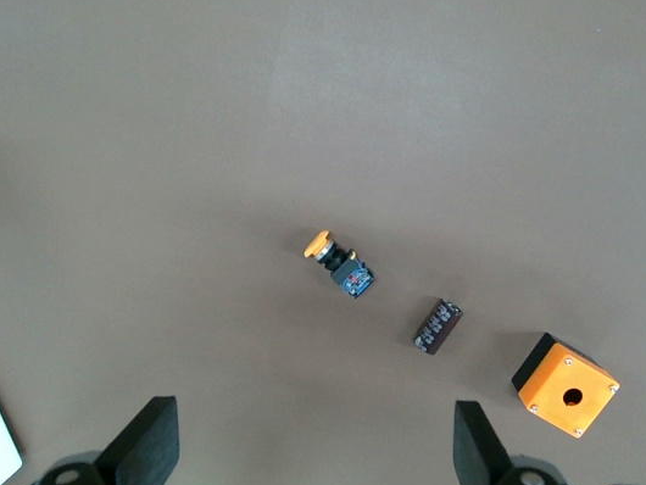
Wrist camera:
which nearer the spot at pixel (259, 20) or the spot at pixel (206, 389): spot at pixel (259, 20)
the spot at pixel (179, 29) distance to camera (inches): 20.7
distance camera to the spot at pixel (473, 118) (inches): 20.0
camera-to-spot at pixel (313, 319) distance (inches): 22.7
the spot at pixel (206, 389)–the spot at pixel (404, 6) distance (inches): 20.1
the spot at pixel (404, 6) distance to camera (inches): 19.4
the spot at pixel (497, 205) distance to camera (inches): 20.6
